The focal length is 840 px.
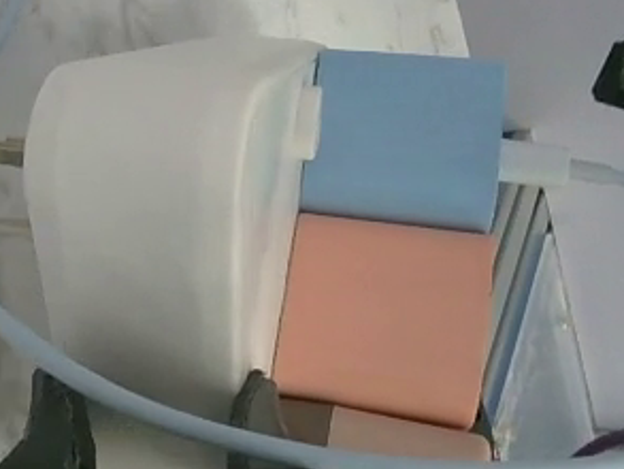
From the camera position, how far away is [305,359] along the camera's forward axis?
0.564 feet

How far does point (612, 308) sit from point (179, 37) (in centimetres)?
47.9

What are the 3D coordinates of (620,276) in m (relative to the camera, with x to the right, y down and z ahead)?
(0.207, 0.030, 0.605)

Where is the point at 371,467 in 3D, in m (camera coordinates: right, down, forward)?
(0.008, 0.030, 0.108)

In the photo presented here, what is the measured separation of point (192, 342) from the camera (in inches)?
4.73

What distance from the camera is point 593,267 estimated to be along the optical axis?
0.610 m

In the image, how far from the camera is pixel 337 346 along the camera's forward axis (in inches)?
6.78

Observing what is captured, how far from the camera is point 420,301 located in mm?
174

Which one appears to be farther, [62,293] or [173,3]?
[173,3]

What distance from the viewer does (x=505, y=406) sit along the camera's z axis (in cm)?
47.1

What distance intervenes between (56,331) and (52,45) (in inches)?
3.45

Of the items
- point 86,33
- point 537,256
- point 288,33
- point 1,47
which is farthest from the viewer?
point 537,256

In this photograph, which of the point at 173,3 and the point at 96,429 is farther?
the point at 173,3

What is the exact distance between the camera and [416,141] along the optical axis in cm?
18.4

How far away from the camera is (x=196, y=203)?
10.9 centimetres

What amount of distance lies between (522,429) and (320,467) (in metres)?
0.425

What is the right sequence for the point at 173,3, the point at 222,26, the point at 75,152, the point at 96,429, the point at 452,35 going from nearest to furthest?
1. the point at 75,152
2. the point at 96,429
3. the point at 173,3
4. the point at 222,26
5. the point at 452,35

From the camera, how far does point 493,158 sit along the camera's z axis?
18.4cm

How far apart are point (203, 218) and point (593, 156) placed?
1.595 feet

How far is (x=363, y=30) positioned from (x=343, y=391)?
0.202m

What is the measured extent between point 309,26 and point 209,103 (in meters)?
0.195

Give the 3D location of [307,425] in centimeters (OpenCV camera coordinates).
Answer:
(-0.1, 3.9, 16.9)

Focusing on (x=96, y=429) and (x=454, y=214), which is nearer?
(x=96, y=429)
